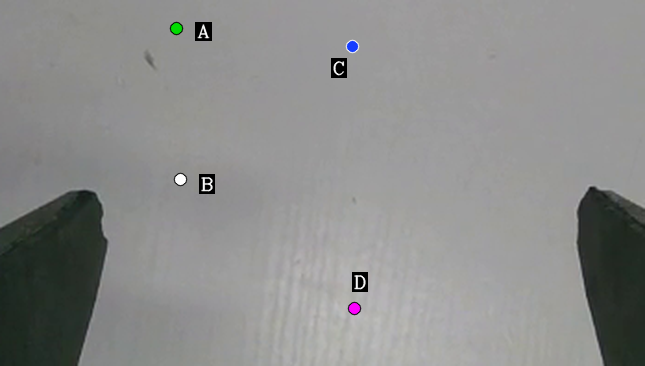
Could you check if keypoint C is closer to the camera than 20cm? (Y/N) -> N
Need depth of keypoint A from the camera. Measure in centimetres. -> 28.5
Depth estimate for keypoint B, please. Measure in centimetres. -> 28.2
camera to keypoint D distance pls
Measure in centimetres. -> 29.7
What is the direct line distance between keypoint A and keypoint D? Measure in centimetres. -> 11.9
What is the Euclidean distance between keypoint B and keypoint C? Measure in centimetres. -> 8.1
